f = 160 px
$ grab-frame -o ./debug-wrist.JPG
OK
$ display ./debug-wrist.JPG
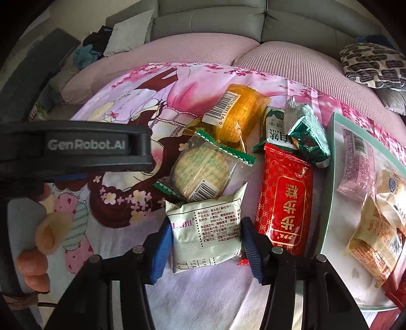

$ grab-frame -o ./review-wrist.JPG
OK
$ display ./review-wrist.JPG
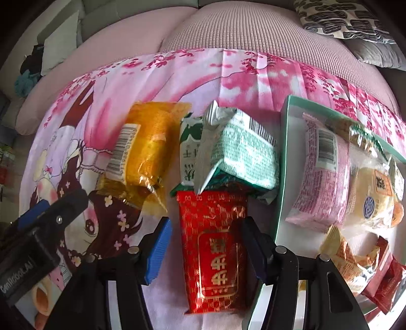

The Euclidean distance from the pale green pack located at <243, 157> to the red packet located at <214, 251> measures 72 mm.
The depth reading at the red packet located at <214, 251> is 111 mm.
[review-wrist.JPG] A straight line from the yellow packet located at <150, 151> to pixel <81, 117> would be 184 mm long.
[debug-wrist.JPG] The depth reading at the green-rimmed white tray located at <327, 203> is 105 mm.
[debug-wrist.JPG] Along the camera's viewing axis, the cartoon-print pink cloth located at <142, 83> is 270 mm out.
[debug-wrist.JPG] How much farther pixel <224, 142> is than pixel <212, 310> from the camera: 59 mm.
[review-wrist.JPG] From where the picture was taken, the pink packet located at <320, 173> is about 99 mm away.
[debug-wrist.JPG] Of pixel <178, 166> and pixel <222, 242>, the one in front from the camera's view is pixel <222, 242>.
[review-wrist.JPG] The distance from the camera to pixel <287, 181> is 129 mm.
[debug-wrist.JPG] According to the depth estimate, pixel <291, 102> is 141 mm from the camera.
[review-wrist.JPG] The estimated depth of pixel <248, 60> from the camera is 179 mm.
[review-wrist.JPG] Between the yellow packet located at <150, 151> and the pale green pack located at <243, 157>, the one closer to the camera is the pale green pack.
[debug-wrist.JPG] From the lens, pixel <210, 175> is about 134 mm away.
